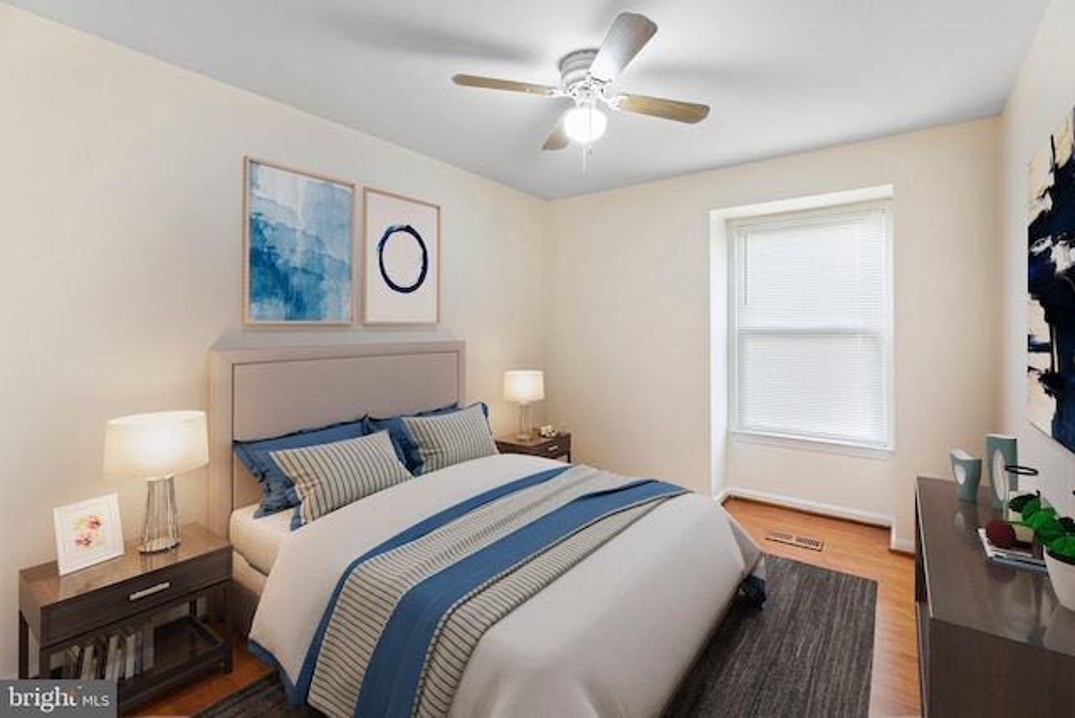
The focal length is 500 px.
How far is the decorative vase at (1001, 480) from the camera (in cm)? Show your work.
Opposite edges: (999, 434), (1003, 510)
Physical size ≈ 29.7 cm
Apparent size = sqrt((1003 - 999)^2 + (510 - 434)^2) = 76 px
Distance from the camera = focal length * physical size / apparent size = 500 * 29.7 / 76 = 195.4 cm
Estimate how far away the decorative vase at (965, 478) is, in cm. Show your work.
Opposite edges: (964, 451), (964, 500)
Physical size ≈ 20.1 cm
Apparent size = 500 - 451 = 49 px
Distance from the camera = focal length * physical size / apparent size = 500 * 20.1 / 49 = 205.1 cm
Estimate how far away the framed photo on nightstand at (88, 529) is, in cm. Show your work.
Opposite edges: (54, 541), (121, 525)
Physical size ≈ 26.6 cm
Apparent size = sqrt((121 - 54)^2 + (541 - 525)^2) = 69 px
Distance from the camera = focal length * physical size / apparent size = 500 * 26.6 / 69 = 192.8 cm
